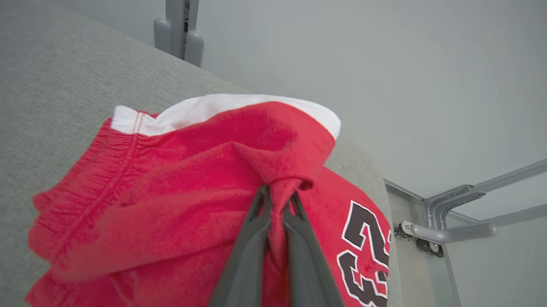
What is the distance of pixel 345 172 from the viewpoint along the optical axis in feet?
0.922

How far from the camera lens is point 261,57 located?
48.7cm

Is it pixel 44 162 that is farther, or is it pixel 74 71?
pixel 74 71

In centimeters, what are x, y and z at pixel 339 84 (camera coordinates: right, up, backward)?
(16.1, 20.7, -50.2)

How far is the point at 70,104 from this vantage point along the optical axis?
183mm

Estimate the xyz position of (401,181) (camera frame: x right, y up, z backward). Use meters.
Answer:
(0.453, -0.038, -0.733)

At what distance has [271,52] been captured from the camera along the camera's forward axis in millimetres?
475

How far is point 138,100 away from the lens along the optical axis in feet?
0.700

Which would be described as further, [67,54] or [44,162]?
[67,54]

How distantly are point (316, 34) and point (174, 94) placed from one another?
337 millimetres

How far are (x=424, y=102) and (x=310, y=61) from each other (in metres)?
0.292

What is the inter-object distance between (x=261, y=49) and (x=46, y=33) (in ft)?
1.191

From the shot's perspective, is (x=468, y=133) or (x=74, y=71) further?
(x=468, y=133)

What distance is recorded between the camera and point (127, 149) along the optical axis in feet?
0.572

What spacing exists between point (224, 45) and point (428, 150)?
617 millimetres

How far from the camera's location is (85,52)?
0.722 ft

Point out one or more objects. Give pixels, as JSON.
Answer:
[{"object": "garment", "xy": [192, 201]}, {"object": "caster", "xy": [423, 245]}]

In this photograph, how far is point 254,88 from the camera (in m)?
0.553
